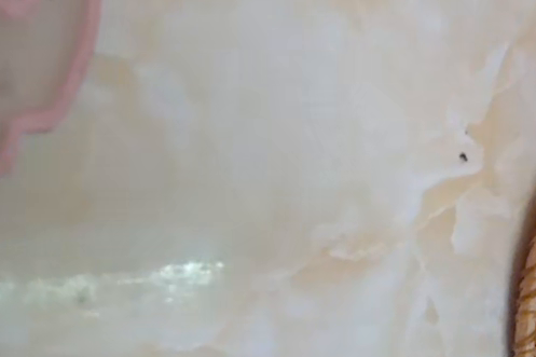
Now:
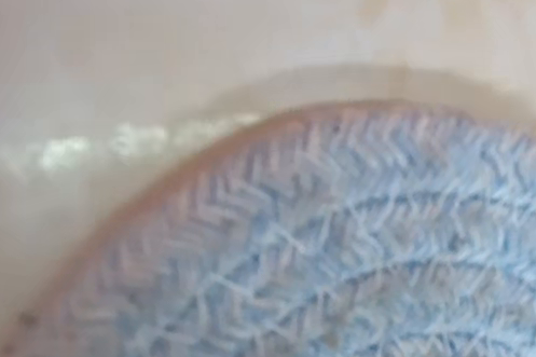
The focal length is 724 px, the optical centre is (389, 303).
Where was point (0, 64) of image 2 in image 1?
out of view
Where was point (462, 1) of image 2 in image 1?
out of view
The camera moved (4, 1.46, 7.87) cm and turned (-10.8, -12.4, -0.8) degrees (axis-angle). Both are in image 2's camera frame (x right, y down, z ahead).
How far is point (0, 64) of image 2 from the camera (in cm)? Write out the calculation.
Same point in image 1: out of view, so can't triangulate
Depth by eye ≈ 6.3 cm
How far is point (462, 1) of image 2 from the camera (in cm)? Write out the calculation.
Same point in image 1: out of view, so can't triangulate
Depth by eye ≈ 8.6 cm
